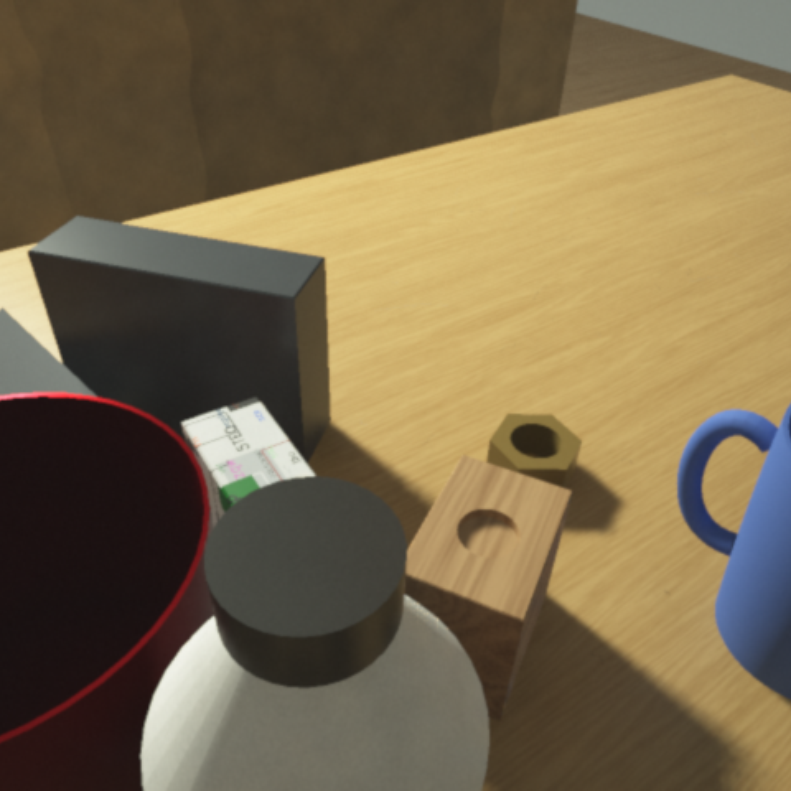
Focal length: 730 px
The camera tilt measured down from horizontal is 39 degrees.
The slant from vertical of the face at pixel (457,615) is 0 degrees.
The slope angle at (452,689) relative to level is 59 degrees.
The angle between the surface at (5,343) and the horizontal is 33 degrees.
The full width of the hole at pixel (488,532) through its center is 0.9 inches.
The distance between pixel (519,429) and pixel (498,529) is 4.3 inches.
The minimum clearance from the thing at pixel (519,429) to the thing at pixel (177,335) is 3.3 inches.
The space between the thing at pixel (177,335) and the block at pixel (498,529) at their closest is 3.4 inches.
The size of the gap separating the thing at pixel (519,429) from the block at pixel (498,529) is 1.7 inches.
